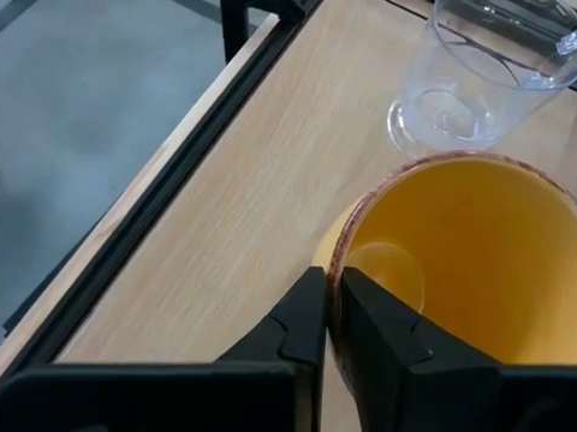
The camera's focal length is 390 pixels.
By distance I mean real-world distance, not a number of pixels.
Q1. Determine the distance from the spot at 446,69 to the spot at 63,238.
A1. About 1.25 metres.

Q2. The spot at 551,130 or the spot at 63,238: which one is farther away from the camera?
A2. The spot at 63,238.

Q3. Of the two, the spot at 304,94 and the spot at 446,69, which is closest to the camera?
A3. The spot at 446,69.

Q4. From the camera, how far is the spot at 27,166?
A4. About 1.28 metres.

Q5. Any idea how far the spot at 304,94 is from the spot at 27,166?
A5. About 1.24 metres.

Q6. What depth would a depth sensor at the camera report for the spot at 150,85?
A6. About 1.42 metres.

Q7. At what distance from the camera does the spot at 131,162 appear?
A7. About 1.30 metres.

